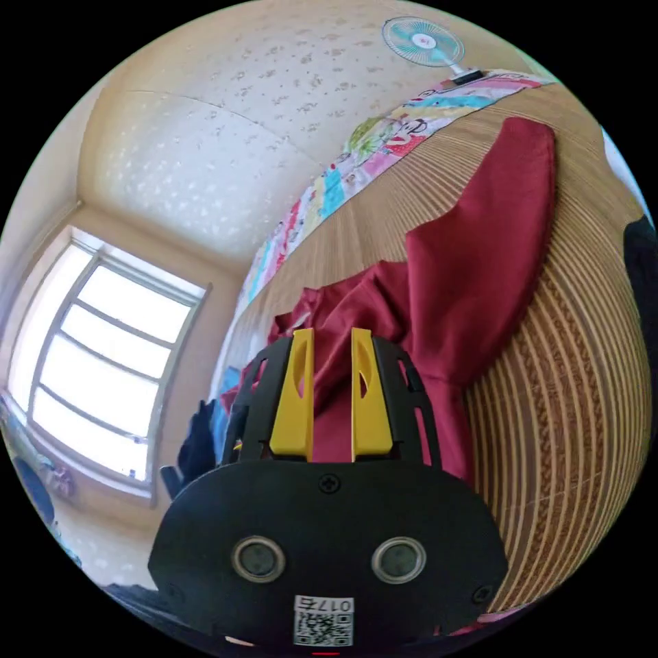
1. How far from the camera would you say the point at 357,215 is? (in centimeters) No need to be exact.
approx. 45 centimeters
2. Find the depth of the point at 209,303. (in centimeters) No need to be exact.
approx. 170 centimeters
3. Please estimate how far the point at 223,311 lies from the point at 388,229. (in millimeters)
approx. 1849 millimeters
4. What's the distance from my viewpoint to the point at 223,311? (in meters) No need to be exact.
approx. 1.76 meters
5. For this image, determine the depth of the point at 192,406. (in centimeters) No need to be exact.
approx. 129 centimeters
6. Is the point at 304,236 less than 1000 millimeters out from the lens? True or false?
true
